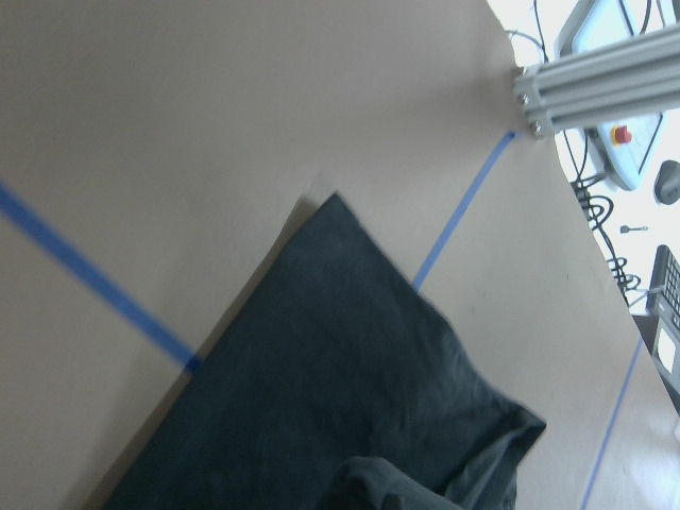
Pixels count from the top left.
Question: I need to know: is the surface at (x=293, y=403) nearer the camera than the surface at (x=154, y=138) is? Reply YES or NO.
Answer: NO

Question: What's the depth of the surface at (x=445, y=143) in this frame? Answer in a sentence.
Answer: Along the camera's viewing axis, the surface at (x=445, y=143) is 419 mm out.

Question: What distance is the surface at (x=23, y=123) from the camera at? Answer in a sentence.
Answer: The distance between the camera and the surface at (x=23, y=123) comes out to 231 mm.

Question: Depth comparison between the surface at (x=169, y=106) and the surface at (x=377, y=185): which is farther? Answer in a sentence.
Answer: As for the surface at (x=169, y=106) and the surface at (x=377, y=185), the farther away is the surface at (x=377, y=185).

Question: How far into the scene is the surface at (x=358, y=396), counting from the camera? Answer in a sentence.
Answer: In camera coordinates, the surface at (x=358, y=396) has a depth of 342 mm.

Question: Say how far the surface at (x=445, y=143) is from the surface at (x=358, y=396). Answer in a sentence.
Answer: The direct distance between the surface at (x=445, y=143) and the surface at (x=358, y=396) works out to 221 mm.

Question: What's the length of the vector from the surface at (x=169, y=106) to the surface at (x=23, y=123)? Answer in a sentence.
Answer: The distance separating the surface at (x=169, y=106) and the surface at (x=23, y=123) is roughly 72 mm.

